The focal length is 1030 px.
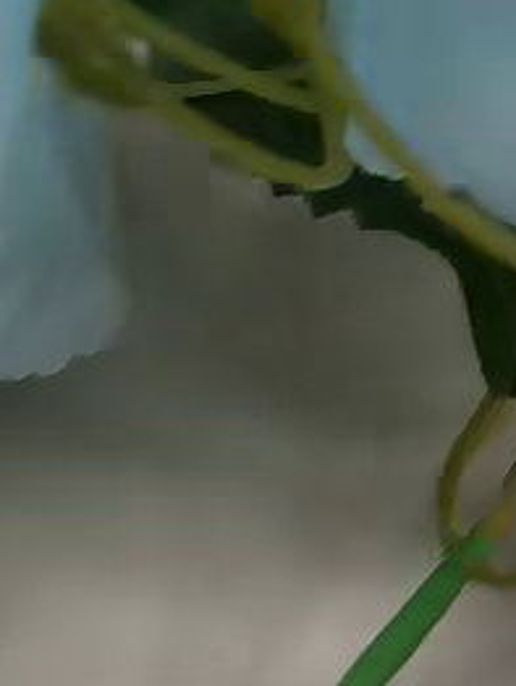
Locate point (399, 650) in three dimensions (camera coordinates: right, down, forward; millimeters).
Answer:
(19, 42, 139)

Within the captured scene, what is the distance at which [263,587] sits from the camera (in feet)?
0.46

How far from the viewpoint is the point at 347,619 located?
0.14 metres

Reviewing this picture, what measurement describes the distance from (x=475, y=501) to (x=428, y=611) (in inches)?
0.65

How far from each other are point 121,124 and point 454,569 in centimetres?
7.3

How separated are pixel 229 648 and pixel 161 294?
0.164ft

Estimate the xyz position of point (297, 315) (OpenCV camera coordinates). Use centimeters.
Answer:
(0.5, -0.3, 13.5)

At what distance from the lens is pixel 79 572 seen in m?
0.14

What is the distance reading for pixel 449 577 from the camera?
0.14 m

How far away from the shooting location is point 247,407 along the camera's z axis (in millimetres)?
137

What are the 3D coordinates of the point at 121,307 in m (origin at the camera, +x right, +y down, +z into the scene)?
(-0.018, -0.005, 0.137)

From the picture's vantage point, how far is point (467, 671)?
138mm

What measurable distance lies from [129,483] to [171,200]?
0.127ft

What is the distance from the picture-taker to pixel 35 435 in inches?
5.57

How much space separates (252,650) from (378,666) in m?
0.02

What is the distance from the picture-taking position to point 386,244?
0.436 ft

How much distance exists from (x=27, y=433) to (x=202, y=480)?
0.083ft

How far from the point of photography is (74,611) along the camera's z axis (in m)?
0.14
